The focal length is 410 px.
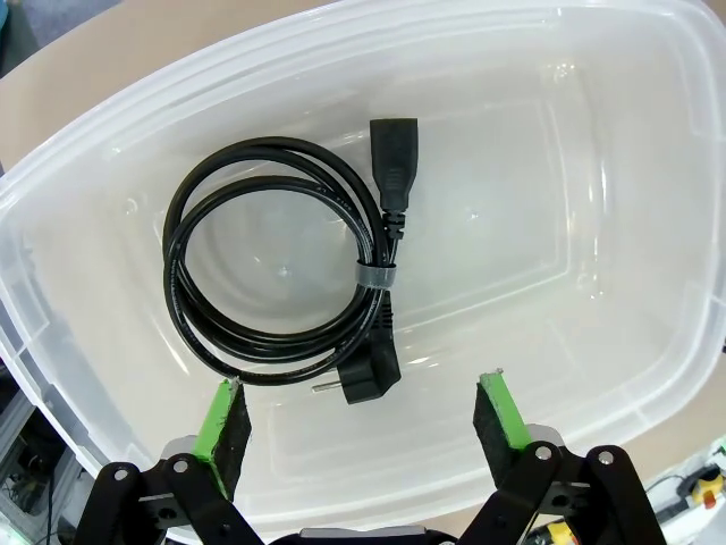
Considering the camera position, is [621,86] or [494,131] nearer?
[621,86]

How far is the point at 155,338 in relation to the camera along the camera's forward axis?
9.15 inches

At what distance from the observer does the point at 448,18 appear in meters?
0.165

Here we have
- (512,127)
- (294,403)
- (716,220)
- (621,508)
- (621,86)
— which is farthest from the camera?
(294,403)

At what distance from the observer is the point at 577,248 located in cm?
24.4

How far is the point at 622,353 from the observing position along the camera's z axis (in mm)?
210

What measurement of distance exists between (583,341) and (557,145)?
0.121 meters

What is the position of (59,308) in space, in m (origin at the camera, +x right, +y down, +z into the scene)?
(-0.143, 0.013, 0.157)

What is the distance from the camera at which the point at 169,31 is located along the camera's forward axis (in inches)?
6.87

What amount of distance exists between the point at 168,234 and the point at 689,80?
10.24 inches

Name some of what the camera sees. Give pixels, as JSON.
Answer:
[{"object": "clear plastic bin", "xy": [635, 227]}]

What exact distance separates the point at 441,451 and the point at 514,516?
138 mm

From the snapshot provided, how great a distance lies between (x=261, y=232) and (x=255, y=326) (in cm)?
6.3

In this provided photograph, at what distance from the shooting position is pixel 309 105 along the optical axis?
187mm

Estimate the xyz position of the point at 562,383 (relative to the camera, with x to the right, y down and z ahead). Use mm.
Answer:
(117, 60, 217)

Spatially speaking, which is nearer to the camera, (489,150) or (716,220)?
(716,220)

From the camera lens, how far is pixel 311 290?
0.246m

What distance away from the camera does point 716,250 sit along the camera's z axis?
0.465 ft
